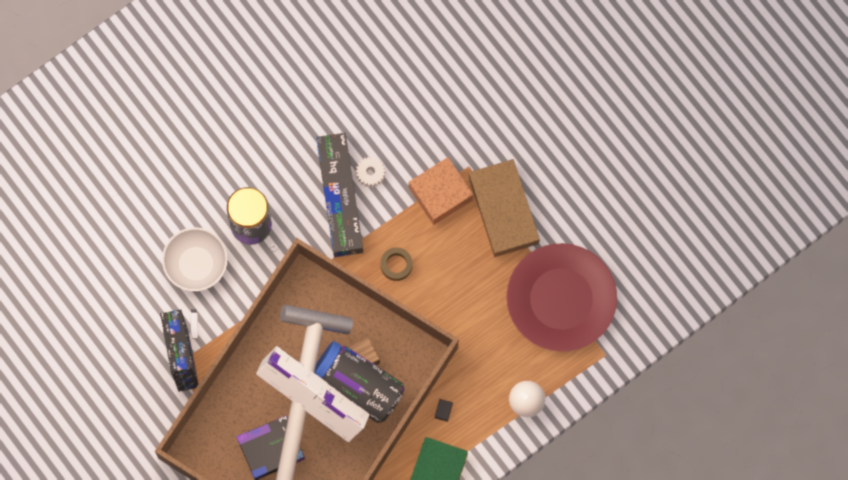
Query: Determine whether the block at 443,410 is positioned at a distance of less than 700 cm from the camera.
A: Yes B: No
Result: A
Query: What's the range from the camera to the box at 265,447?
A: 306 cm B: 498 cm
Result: B
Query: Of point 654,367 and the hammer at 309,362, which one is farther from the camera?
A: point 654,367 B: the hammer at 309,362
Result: A
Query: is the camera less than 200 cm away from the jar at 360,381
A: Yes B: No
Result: B
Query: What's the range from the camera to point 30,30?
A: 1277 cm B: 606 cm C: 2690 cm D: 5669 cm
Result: B
